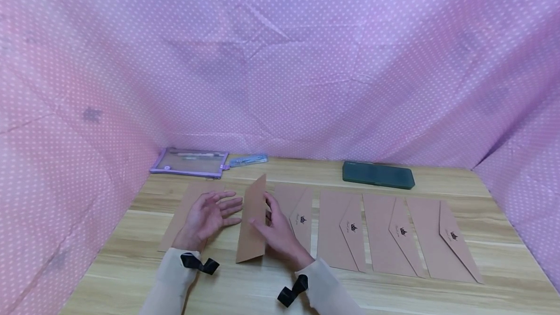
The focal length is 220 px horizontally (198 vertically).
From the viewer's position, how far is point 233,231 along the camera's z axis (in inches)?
21.53

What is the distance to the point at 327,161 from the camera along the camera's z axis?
0.726 meters

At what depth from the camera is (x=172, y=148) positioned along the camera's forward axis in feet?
2.447

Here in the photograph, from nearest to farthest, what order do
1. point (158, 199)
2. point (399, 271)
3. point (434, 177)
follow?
point (399, 271)
point (158, 199)
point (434, 177)

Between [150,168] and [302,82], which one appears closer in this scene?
[302,82]

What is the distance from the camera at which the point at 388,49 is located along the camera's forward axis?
42.0 cm

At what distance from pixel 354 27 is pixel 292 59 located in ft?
0.478

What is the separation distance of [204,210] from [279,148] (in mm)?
305

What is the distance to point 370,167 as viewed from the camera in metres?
0.657

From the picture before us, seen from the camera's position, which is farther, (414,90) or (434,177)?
(434,177)

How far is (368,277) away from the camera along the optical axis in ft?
1.555

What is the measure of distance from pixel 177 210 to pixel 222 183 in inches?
5.55

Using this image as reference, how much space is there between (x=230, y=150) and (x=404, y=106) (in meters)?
0.519

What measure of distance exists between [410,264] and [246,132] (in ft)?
1.819

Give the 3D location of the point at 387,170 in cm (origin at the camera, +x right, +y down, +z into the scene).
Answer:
(31.6, 4.2, 64.9)

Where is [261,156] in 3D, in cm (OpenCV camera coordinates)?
(-6.2, -0.5, 71.5)

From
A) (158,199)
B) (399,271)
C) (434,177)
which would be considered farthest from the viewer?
(434,177)

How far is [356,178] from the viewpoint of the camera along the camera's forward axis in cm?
64.6

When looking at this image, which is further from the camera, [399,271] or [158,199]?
[158,199]

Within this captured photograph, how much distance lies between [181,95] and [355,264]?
0.628 m

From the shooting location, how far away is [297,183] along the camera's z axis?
0.648m

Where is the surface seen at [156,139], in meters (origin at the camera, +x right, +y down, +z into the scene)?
(-0.394, -0.065, 0.695)

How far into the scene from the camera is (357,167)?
2.170ft
